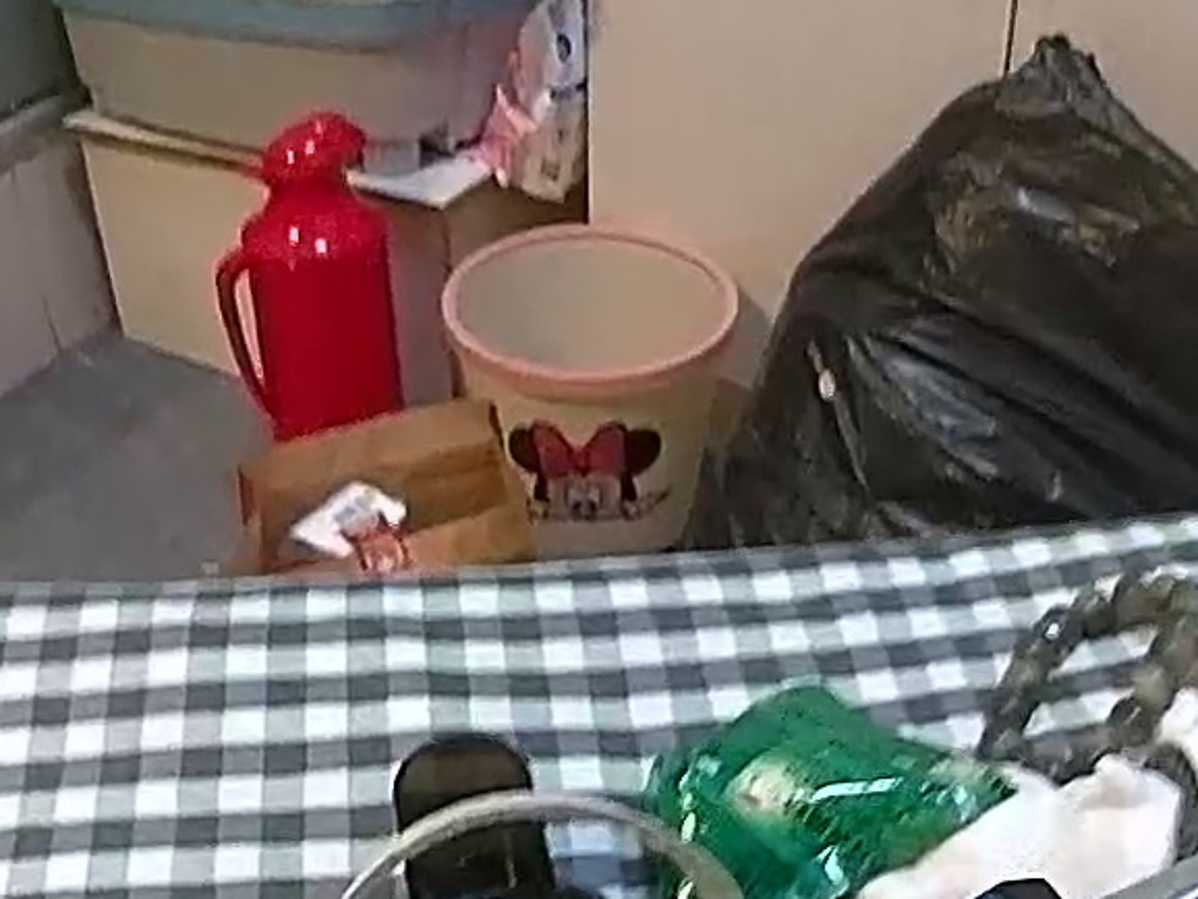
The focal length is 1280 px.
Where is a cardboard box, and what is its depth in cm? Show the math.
Pixel: (467, 516)
Edges: (244, 514), (517, 477)
Span in the image = sqrt((517 - 244)**2 + (514 - 477)**2) = 275 px
True span ~ 17.5 cm
Depth = focal length * true span / span in the image = 1280 * 17.5 / 275 = 81.5 cm
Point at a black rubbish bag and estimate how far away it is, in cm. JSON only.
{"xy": [1031, 330], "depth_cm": 74.8}
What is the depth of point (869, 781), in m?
0.25
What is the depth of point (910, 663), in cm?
31.6
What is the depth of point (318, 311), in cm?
100.4
